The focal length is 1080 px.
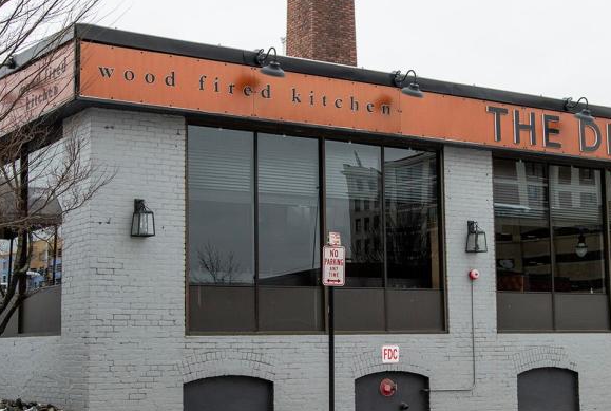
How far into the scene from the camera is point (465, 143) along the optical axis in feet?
62.0

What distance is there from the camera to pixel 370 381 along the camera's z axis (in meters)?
17.7

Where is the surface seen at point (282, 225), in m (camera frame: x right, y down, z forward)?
(-0.36, 0.32, 17.24)

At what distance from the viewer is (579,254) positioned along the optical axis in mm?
20517

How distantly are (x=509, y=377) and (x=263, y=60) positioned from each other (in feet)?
23.4

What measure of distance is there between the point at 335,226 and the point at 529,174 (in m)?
4.45

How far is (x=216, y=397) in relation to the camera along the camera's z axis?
16225mm

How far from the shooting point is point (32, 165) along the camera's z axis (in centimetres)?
1725

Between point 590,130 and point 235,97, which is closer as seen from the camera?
point 235,97

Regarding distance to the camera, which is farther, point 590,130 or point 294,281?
point 590,130

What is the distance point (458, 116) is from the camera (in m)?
18.9

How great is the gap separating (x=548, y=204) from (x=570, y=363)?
3008mm

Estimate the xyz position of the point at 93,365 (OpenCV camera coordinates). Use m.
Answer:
(-2.88, 2.18, 15.21)

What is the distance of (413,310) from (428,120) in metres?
3.24

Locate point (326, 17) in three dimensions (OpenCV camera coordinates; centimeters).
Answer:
(47, -415, 2394)

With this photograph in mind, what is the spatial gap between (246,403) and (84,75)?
17.5 feet

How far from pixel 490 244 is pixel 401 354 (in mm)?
2754

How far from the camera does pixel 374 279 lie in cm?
1807

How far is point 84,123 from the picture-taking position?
51.6 feet

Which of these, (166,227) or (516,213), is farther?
(516,213)

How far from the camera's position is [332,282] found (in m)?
14.1
